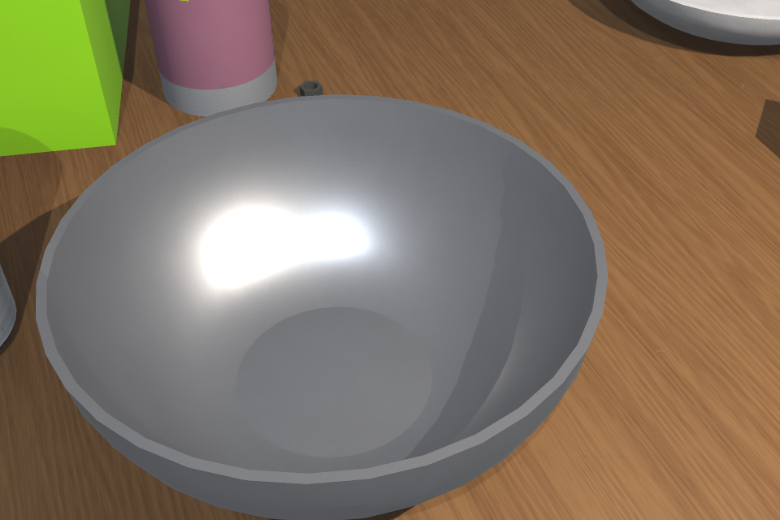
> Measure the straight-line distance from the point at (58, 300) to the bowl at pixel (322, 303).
Straight line: 10.1 cm.
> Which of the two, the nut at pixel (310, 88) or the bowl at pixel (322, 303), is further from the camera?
The nut.
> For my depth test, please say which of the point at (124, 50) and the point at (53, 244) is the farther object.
The point at (124, 50), it's more distant.
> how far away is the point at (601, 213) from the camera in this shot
Approximately 39.6 cm.
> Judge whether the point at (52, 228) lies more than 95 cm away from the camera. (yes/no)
No.
